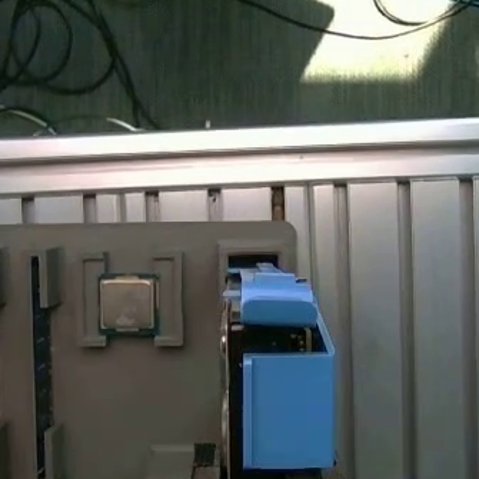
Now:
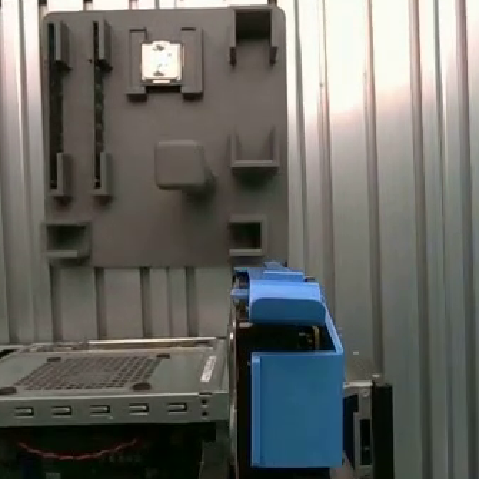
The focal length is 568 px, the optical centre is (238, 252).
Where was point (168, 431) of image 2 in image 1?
out of view
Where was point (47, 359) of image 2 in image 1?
out of view
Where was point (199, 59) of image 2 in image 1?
[178, 297]
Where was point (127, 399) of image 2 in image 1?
out of view
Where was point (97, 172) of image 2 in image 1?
[41, 458]
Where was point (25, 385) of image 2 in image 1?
out of view
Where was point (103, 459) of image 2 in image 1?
out of view
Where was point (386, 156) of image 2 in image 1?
[429, 416]
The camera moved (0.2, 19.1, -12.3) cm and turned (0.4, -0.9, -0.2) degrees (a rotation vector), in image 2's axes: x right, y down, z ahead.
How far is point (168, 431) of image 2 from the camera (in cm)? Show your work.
In image 1: out of view, so can't triangulate
Depth by eye ≈ 46.8 cm
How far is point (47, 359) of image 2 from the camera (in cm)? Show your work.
In image 1: out of view, so can't triangulate
Depth by eye ≈ 41.5 cm
